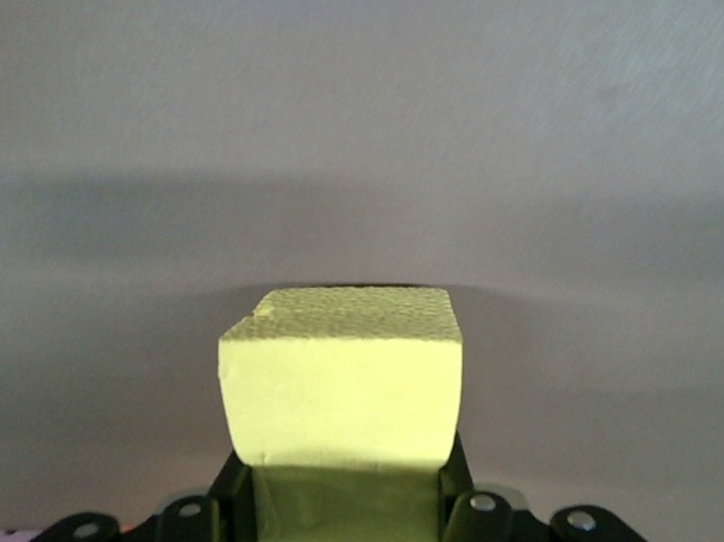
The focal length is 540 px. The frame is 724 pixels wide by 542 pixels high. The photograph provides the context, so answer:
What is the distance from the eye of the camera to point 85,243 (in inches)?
8.01

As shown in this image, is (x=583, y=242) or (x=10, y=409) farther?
(x=10, y=409)

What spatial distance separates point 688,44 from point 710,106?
2.2cm

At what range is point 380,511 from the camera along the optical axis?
0.13 m

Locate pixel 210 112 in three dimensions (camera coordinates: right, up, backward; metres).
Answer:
(-0.052, 0.055, -0.187)

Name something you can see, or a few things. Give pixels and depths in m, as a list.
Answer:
- yellow block (344, 373): 0.120 m

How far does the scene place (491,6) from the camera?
0.564ft

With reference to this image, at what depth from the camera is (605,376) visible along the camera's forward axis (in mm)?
199

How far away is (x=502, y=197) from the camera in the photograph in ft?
0.61

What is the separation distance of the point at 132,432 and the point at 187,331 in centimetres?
5.1

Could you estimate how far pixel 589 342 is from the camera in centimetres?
19.6

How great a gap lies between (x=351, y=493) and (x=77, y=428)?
0.15m

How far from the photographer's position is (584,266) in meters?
0.19

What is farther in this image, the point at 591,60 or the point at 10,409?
the point at 10,409

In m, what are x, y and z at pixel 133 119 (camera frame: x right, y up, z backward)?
(-0.080, 0.053, -0.190)

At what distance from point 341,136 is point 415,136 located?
0.084 feet

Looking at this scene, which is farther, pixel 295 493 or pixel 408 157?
pixel 408 157

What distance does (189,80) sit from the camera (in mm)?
185
